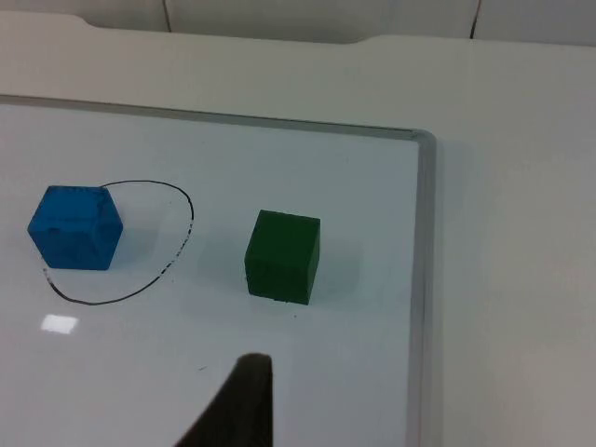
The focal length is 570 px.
Would a gripper nudging the blue cube at [77, 226] straight to the image's vertical midline push it left or right? -> right
To help a person at the camera spot the blue cube at [77, 226], should I tell them it's right or left of the green cube at [284, 256]? -> left
